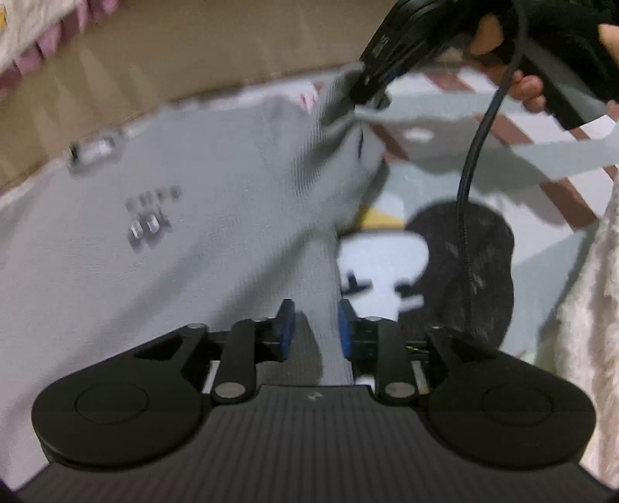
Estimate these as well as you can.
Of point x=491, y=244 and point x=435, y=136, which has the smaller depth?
Point x=491, y=244
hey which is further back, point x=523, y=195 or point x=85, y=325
Point x=523, y=195
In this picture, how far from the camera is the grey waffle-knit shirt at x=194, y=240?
8.0 in
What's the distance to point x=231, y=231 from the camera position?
8.0 in
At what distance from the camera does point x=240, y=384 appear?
2.5 in
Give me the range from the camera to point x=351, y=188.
8.1 in
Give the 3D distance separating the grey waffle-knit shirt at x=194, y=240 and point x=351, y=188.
4.8 in
